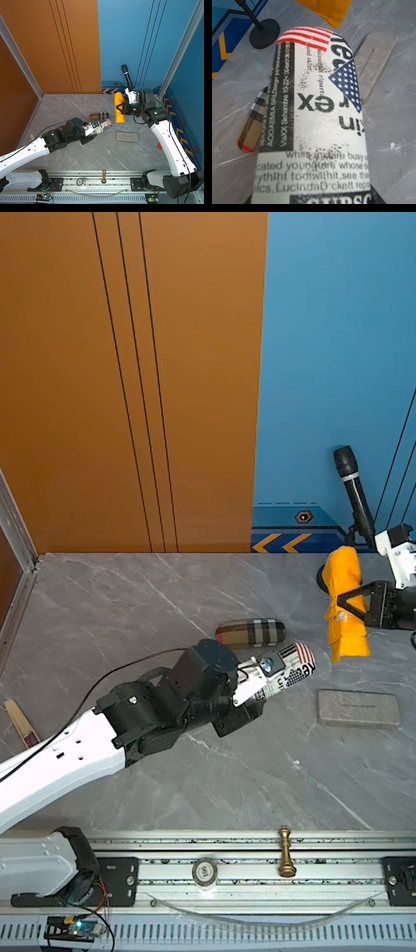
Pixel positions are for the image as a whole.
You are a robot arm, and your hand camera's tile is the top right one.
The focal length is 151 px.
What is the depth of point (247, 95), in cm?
44.9
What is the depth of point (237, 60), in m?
0.525
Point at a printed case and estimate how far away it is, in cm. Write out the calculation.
Pixel: (315, 112)
Opposite edges: (262, 134), (365, 134)
Size in the image = 365 - 262 = 103 px
Physical size ~ 5.6 cm
Distance from the camera = focal length * physical size / size in the image = 151 * 5.6 / 103 = 8.2 cm
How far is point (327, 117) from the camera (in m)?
0.080
